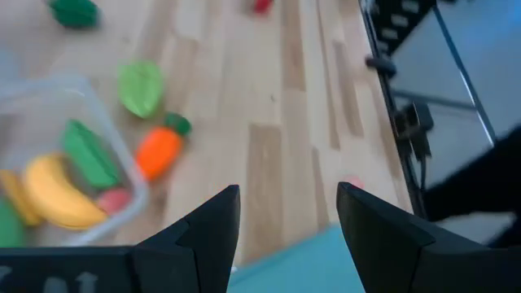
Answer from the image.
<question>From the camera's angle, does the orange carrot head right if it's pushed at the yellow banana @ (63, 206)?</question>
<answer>no</answer>
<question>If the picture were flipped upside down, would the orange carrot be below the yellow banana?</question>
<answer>yes</answer>
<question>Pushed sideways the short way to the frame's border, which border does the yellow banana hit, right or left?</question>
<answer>left</answer>
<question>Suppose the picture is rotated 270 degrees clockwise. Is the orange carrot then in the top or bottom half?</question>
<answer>bottom</answer>
